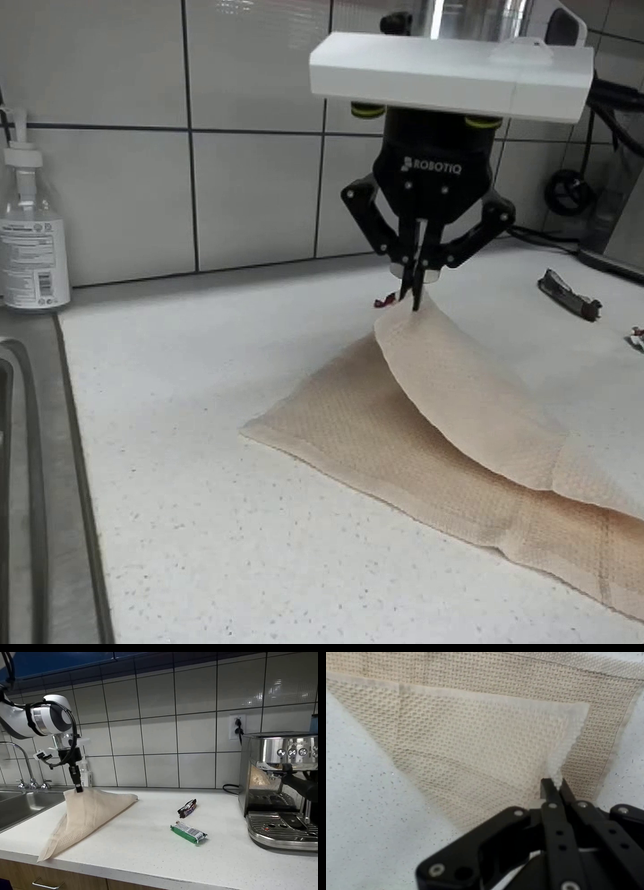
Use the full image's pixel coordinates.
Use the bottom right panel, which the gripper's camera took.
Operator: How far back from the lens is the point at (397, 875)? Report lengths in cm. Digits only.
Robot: 37.2
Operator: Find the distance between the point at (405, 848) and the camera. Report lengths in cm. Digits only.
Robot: 35.1
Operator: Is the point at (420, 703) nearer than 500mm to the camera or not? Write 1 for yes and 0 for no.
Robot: 1
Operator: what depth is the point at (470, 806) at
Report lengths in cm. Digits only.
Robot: 29.3
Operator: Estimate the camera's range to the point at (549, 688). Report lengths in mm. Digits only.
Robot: 246
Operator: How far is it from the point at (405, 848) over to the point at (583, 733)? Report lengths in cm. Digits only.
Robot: 27.8
